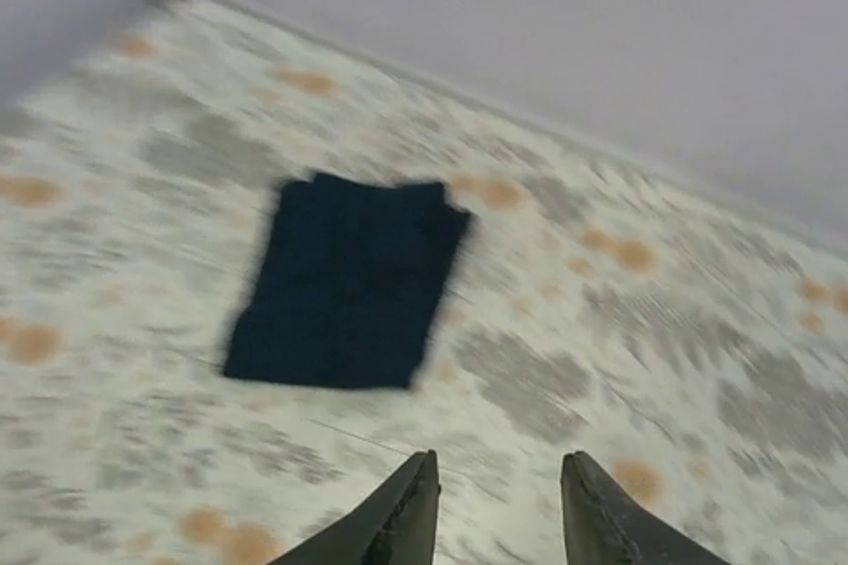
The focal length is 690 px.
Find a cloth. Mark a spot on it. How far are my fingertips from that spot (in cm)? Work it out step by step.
Where the fingertips would meet: pixel (501, 464), depth ≈ 14.9 cm
Cloth: pixel (361, 256), depth ≈ 57.7 cm
Forward = object depth - fingertip depth = 57.7 - 14.9 = 42.8 cm
Right of the fingertips ≈ -12.0 cm
Down from the fingertips ≈ -12.2 cm
Total distance = √(forward² + right² + down²) = √(42.8² + (-12.0)² + (-12.2)²) = 46.1 cm
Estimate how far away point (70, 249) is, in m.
0.600
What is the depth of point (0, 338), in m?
0.545
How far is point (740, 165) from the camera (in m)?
0.692
